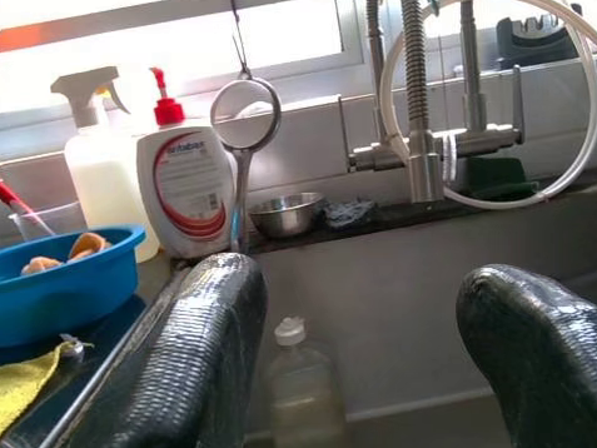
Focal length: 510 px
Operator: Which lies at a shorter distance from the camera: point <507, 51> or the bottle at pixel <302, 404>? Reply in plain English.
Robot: Pretty sure it's the bottle at pixel <302, 404>.
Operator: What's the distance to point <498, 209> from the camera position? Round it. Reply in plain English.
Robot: Around 20 in.
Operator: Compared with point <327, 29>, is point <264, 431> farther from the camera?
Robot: No.
